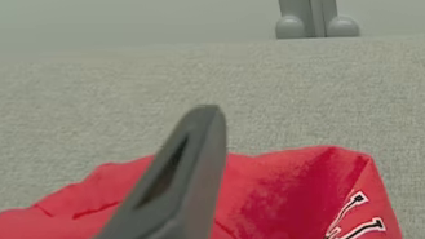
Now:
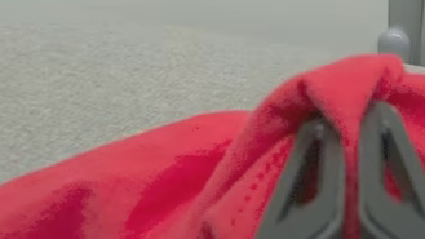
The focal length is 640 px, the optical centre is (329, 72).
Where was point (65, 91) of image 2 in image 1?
[10, 116]
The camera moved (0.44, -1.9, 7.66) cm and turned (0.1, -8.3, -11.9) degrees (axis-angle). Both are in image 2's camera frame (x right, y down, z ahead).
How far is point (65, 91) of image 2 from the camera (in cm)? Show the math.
Match in image 1: (10, 116)
Lens distortion: small
Without the rotation = (10, 116) rotated by (-0.1, 8.3, 11.9) degrees = (116, 61)
Shift in x = 116 - 65 = 51 px
Pixels from centre = 116 - 329 = -213 px
Depth = (focal length * move right - pixels from centre * move ahead) / shift = (640 * 0.44 - (-213) * 7.66) / 51 = (281.6 - (-1631.58)) / 51 = 1913.18 / 51 = 37.5 cm
